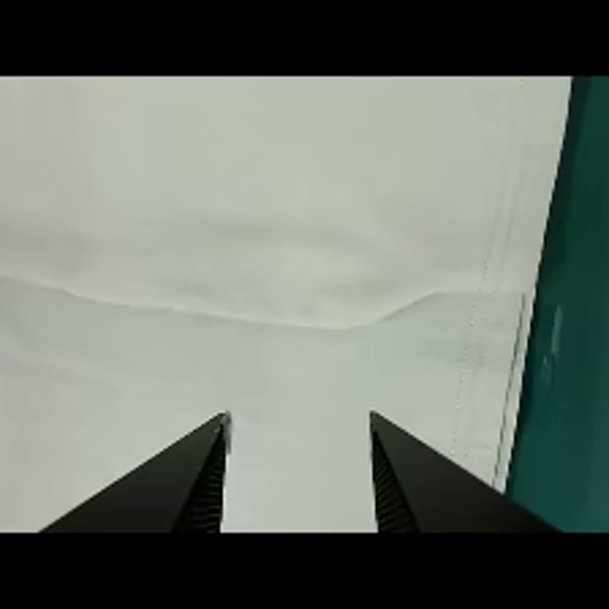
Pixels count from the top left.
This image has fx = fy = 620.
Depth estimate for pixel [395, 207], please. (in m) Approximately 0.304 metres
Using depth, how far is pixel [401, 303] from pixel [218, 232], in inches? Approximately 4.0 inches
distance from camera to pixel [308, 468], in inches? Approximately 13.5 inches
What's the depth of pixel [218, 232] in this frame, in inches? Approximately 12.9 inches
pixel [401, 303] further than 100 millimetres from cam Yes
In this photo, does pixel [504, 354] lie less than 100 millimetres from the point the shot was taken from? No
